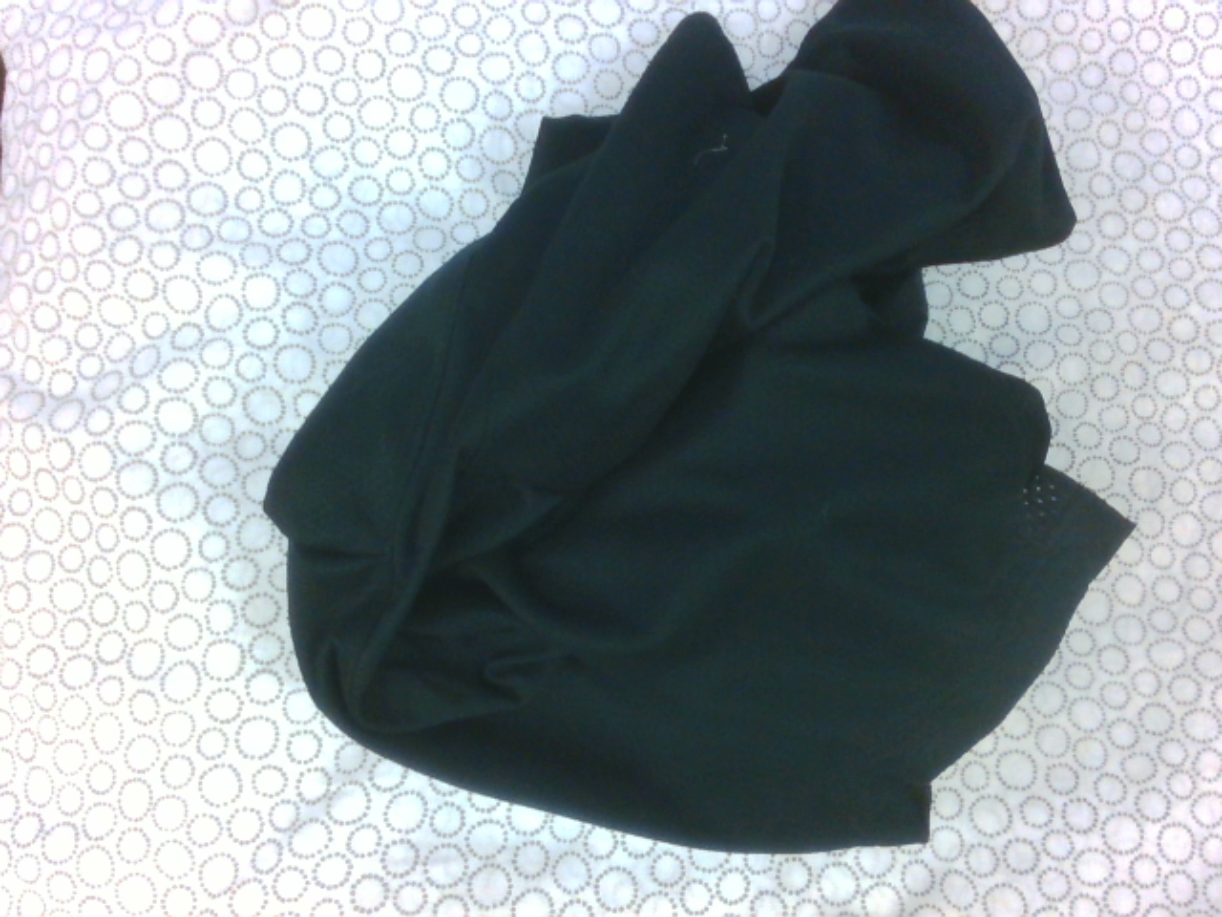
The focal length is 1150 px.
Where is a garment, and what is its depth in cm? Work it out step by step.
Pixel: (676, 553)
Edges: (501, 798), (1009, 55)
Size in the image = sqrt((1009 - 501)^2 + (798 - 55)^2) = 900 px
Physical size ≈ 34.1 cm
Distance = focal length * physical size / size in the image = 1150 * 34.1 / 900 = 43.6 cm
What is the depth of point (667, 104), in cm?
45.4
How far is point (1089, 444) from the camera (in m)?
0.498
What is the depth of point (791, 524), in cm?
42.6
